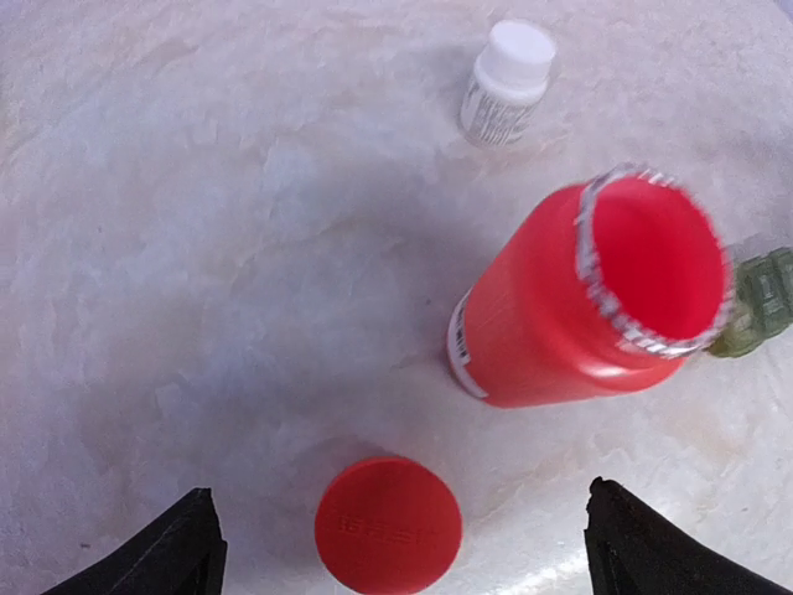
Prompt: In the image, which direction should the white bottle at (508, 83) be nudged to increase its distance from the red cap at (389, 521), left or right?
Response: Right.

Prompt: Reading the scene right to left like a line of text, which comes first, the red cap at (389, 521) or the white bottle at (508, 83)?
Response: The white bottle.

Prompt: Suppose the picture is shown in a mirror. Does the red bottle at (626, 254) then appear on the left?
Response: Yes.

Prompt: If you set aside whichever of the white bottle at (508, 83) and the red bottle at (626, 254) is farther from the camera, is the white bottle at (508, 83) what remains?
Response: No.

